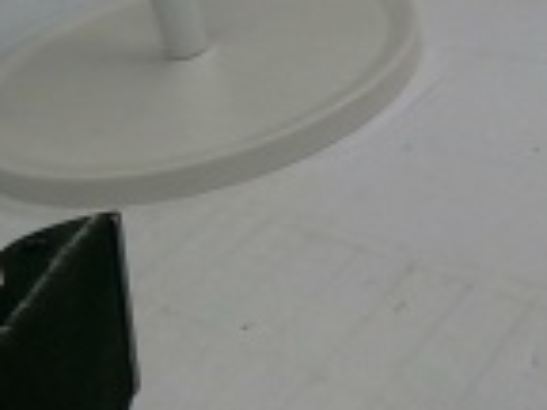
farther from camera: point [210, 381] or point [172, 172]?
Point [172, 172].
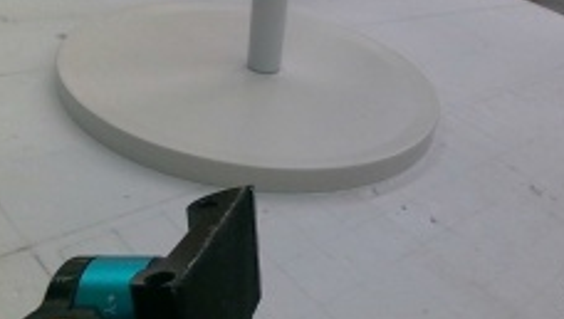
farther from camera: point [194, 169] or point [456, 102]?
Point [456, 102].
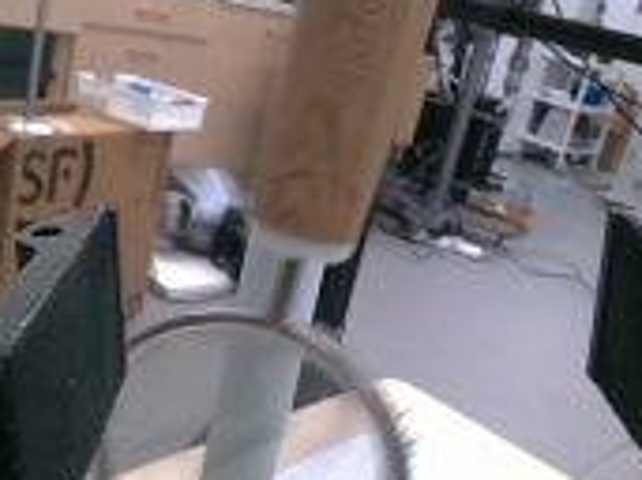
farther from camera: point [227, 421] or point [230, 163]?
Point [230, 163].
